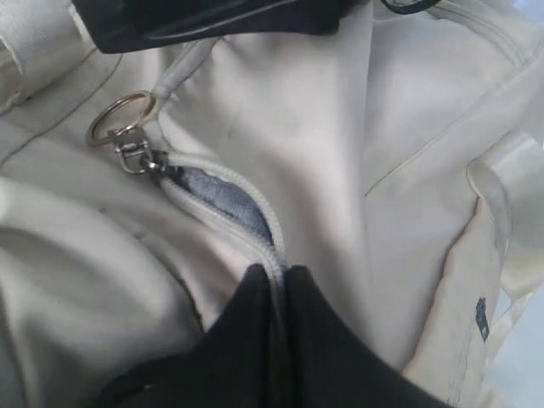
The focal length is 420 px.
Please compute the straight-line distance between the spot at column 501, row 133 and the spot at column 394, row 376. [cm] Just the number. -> 27.1
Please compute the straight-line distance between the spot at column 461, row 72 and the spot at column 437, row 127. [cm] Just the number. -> 4.3
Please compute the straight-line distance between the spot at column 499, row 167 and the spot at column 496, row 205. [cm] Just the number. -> 3.0
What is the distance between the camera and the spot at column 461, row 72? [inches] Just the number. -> 11.0
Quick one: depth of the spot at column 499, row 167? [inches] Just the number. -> 11.6
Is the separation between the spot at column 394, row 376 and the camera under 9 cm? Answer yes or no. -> yes
